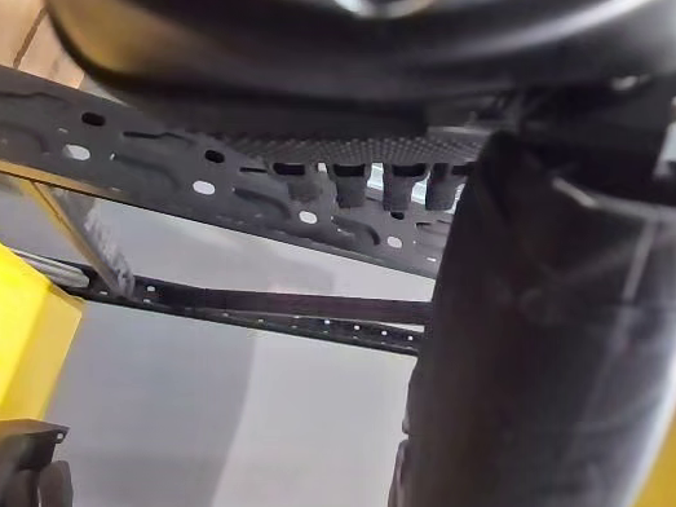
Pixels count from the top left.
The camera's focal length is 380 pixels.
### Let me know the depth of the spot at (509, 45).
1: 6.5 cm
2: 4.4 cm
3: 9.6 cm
2

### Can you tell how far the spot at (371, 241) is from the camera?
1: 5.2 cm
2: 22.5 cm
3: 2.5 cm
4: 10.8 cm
2

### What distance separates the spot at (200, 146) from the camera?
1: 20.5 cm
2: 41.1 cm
1

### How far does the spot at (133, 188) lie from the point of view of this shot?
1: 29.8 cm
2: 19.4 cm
2

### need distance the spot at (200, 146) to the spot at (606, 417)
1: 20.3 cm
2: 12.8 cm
1

